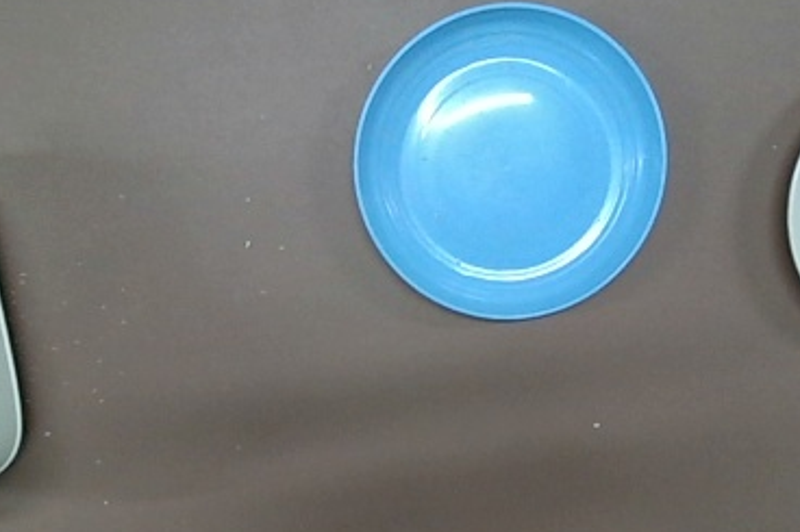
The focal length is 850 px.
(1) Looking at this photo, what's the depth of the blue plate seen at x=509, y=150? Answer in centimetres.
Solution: Close to 55.1 centimetres.
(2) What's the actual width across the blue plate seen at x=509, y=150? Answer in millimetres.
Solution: Somewhere near 199 millimetres.
